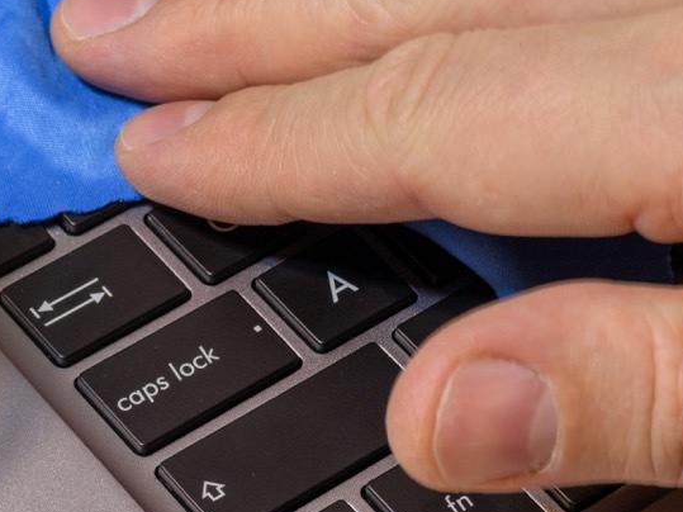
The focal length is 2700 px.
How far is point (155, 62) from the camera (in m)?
0.40
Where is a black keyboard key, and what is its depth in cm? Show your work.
Location: (287, 446)
Opposite edges: (189, 507), (395, 377)
Size in the image = √((395 − 189)² + (507 − 377)²) = 244 px
Real size ≈ 3.3 cm
Distance from the camera = focal length × real size ÷ size in the image = 2700 × 3.3 ÷ 244 = 36.5 cm
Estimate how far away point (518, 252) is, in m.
0.38
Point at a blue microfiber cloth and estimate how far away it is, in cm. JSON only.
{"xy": [85, 119], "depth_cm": 39.8}
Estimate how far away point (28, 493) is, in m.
0.36
